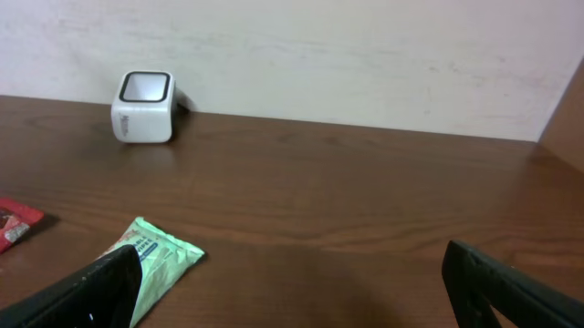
Is the target, the red packet located at x=21, y=217, left or right of where the fingers are?
Options: right | left
Answer: left
I need the approach-axis distance from the fingertips to the red packet located at x=21, y=217.
Options: 16.6 centimetres | 3.7 centimetres | 7.8 centimetres | 35.4 centimetres
Answer: 16.6 centimetres
